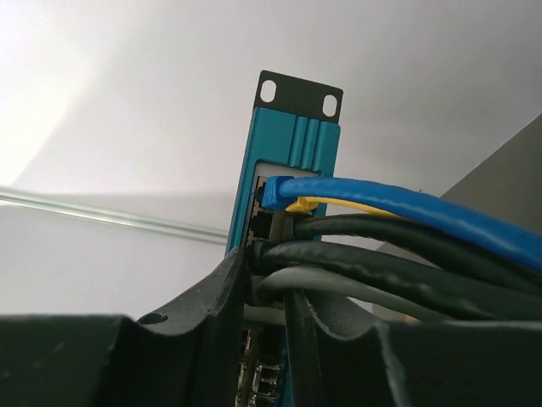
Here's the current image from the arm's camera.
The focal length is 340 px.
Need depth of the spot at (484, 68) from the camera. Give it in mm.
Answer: About 341 millimeters.
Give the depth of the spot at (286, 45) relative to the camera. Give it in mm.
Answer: About 351 millimeters.
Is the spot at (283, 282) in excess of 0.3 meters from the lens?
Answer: no
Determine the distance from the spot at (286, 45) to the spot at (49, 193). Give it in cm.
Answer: I'd say 68 centimeters.
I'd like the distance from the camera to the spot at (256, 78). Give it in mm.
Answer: Somewhere near 395 millimeters.
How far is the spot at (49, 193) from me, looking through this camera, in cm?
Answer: 77 centimeters, roughly.
